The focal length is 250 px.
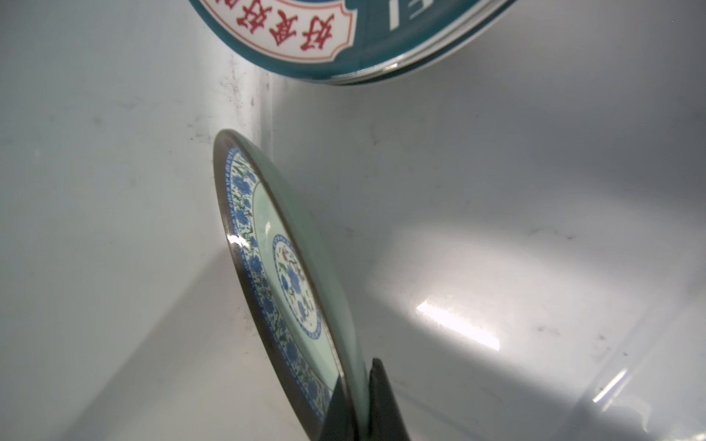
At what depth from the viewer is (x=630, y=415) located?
0.103m

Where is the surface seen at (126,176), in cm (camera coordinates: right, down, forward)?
(-12.1, -2.6, 13.0)

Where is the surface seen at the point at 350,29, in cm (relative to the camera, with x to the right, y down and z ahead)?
(-0.3, -6.4, 8.5)

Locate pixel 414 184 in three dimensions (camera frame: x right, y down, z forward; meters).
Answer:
(0.026, -0.020, 0.116)

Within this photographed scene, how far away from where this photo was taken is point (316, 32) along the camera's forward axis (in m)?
0.091

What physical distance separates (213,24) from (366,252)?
118mm

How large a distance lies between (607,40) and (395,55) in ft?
0.210

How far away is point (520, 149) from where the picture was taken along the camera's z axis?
94 millimetres

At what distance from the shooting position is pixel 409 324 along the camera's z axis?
14.2cm

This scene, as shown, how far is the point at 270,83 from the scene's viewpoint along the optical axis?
0.137m

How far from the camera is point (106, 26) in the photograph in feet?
0.359

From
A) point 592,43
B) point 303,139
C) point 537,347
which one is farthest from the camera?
point 303,139

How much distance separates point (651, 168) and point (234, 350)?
0.262 metres

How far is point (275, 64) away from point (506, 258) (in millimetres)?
120

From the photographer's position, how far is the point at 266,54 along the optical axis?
0.097 metres

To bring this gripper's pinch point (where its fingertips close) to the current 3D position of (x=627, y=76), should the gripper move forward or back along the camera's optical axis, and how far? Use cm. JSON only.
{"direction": "back", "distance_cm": 1.8}

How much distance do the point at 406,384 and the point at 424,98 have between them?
0.498ft

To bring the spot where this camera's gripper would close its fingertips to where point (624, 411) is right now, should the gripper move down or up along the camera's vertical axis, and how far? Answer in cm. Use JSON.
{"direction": "down", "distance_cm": 2.0}

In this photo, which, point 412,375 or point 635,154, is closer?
point 635,154

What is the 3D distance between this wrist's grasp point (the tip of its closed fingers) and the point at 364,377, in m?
0.024

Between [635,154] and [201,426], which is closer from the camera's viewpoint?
[635,154]

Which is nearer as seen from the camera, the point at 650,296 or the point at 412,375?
the point at 650,296

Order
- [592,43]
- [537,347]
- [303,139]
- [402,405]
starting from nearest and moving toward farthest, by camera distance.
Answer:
[592,43] → [537,347] → [303,139] → [402,405]

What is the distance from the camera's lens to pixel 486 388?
0.432 ft

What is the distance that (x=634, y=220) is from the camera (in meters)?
0.085

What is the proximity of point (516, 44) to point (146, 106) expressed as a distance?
0.169 meters

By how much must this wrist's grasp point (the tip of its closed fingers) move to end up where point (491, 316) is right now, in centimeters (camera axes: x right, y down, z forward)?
(6.4, -1.2, 2.4)
